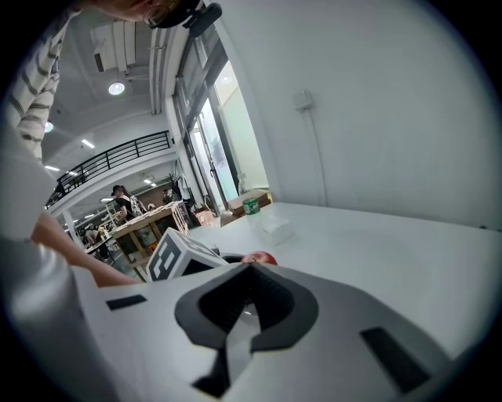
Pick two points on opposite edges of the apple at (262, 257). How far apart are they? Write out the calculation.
True size: about 5.7 cm
Edge pixels: (245, 256), (275, 258)
Size in the image = sqrt((275 - 245)^2 + (258 - 256)^2) = 30 px
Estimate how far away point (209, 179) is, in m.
2.906
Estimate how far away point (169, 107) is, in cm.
285.4
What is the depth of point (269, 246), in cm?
34.7
